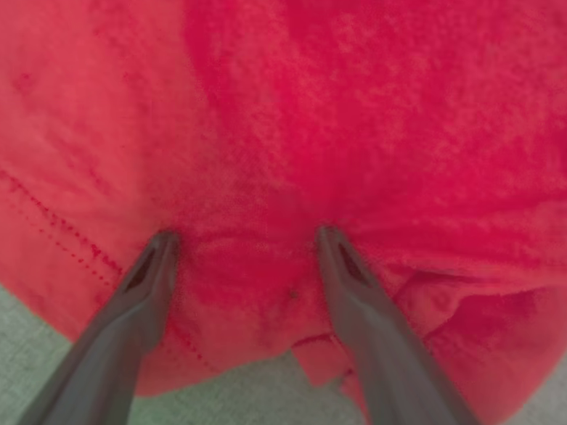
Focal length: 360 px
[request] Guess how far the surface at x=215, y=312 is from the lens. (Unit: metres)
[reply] 0.095 metres
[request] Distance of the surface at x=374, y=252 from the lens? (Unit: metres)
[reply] 0.102 metres
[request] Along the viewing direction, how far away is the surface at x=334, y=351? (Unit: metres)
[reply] 0.095 metres
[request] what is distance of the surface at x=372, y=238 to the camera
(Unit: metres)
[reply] 0.103 metres
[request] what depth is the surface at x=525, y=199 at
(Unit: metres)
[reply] 0.106 metres
